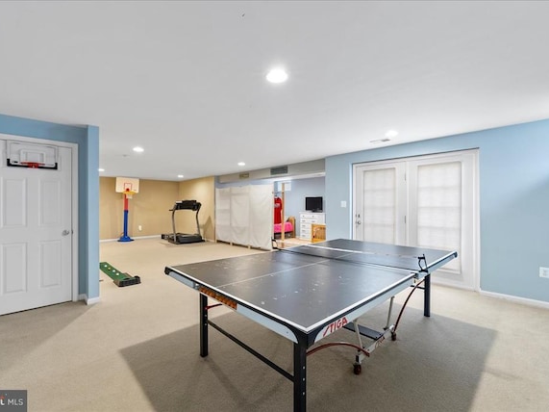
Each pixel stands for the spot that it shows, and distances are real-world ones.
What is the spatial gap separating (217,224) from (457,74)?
7708mm

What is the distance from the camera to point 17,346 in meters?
2.32

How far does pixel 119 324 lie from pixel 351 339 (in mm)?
2416

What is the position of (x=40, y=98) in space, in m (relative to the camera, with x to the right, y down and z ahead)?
(-2.27, -1.04, 2.48)

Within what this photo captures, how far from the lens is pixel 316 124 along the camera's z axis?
3.42 meters

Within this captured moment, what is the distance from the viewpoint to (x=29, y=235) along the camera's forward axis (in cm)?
311

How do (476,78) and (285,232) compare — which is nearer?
(476,78)

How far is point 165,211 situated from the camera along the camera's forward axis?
34.0 feet

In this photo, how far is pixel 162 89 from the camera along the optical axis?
91.4 inches

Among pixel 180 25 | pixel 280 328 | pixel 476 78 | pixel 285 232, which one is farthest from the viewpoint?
pixel 285 232

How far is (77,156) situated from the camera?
343 centimetres

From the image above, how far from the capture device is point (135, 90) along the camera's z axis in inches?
91.8

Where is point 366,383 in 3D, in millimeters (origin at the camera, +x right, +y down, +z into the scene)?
(662, 1279, 1899)

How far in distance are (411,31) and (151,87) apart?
2028 millimetres

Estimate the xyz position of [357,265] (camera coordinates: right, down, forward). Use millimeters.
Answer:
(722, 519, 2310)

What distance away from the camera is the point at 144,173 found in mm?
8217

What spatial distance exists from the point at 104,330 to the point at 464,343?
139 inches

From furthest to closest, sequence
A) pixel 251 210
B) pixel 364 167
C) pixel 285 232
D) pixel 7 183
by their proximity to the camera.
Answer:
1. pixel 285 232
2. pixel 251 210
3. pixel 364 167
4. pixel 7 183

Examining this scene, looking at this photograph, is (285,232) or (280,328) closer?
(280,328)

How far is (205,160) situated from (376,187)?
370 centimetres

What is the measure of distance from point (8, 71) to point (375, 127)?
375 cm

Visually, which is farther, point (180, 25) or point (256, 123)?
point (256, 123)

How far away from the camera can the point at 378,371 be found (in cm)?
204
